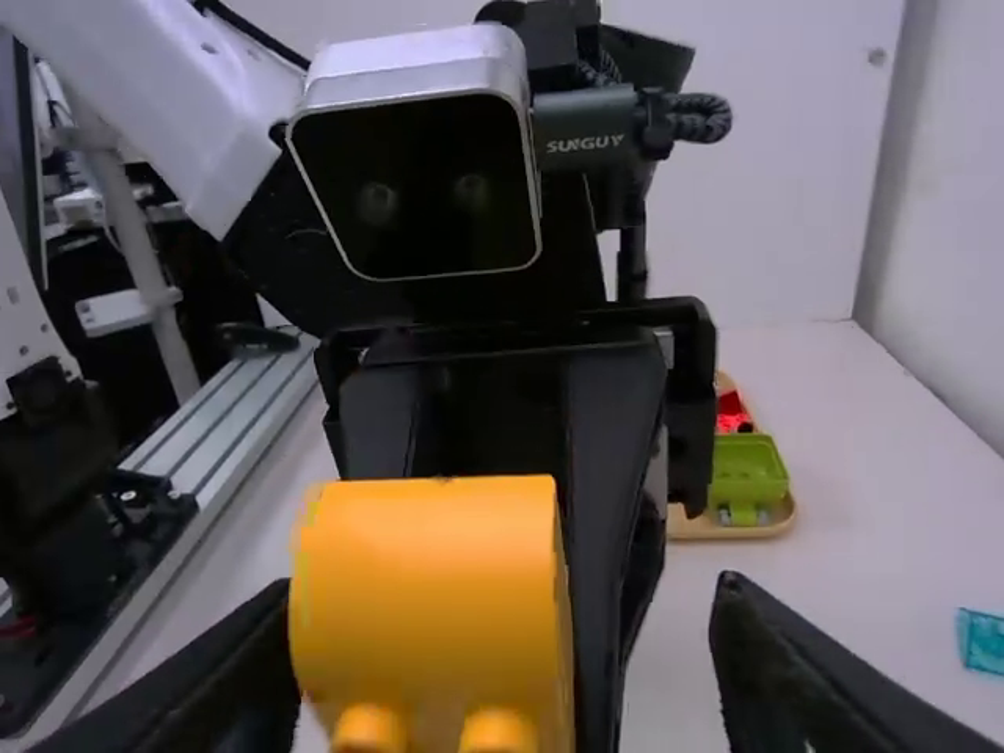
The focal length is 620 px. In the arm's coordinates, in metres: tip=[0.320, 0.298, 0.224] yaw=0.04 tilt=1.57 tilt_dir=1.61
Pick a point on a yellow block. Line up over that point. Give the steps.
Yellow block: at (430, 615)
Going straight down, the gripper lands at: (508, 609)
Offset right in the image ≈ -0.008 m
Offset up in the image ≈ -0.018 m
Image right, in the arm's axes = (cos(yaw), sin(yaw)) = (cos(0.04), sin(0.04)) = (0.999, 0.040)
Image up, in the arm's axes = (-sin(yaw), cos(yaw)) = (-0.040, 0.999)
Move = offset right · image right + offset up · image up = -0.008 · (0.999, 0.040) + (-0.018) · (-0.040, 0.999) = (-0.007, -0.018) m
Goal = tip + move = (0.320, 0.298) + (-0.007, -0.018) = (0.313, 0.280) m
Distance to move = √((-0.007)² + (-0.018)²) = 0.019 m
Lined up before moving (within 0.02 m)? 0.019 < 0.02, so yes
